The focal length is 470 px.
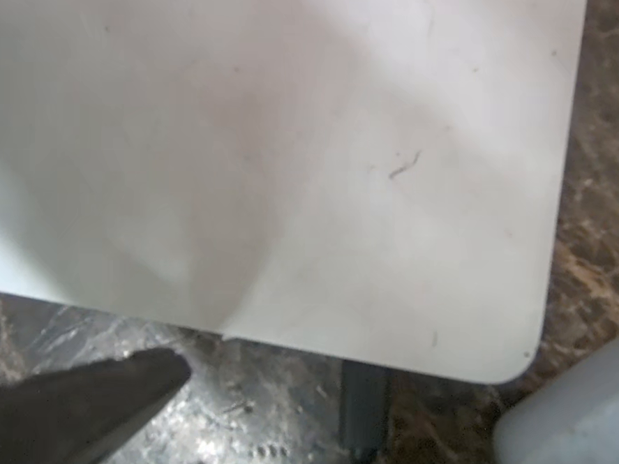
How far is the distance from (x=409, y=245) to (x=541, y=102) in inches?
1.47

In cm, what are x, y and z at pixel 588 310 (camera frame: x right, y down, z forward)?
(6.2, 1.6, 9.8)

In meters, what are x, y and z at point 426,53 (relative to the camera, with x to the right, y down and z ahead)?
(0.024, -0.034, 0.093)

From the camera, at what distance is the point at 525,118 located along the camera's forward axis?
8.9 centimetres

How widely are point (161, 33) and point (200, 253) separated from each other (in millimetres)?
45

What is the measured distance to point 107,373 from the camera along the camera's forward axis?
0.070 meters

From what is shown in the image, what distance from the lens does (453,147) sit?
92 mm

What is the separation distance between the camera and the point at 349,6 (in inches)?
3.80

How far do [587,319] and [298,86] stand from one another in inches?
3.11

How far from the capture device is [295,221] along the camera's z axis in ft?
0.320

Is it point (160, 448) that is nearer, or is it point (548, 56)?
point (548, 56)

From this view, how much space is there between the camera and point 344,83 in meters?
0.096

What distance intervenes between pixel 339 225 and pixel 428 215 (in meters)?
0.018

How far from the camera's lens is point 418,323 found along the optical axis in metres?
0.092

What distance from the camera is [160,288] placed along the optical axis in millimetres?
104

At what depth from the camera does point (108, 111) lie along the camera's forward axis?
10.7 cm

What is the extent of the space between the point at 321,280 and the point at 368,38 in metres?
0.047

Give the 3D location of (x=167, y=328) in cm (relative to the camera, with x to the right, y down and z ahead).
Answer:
(-3.3, 2.1, 11.6)

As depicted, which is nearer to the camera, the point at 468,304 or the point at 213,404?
the point at 468,304

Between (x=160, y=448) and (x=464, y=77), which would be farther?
(x=160, y=448)

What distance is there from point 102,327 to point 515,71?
0.355 feet
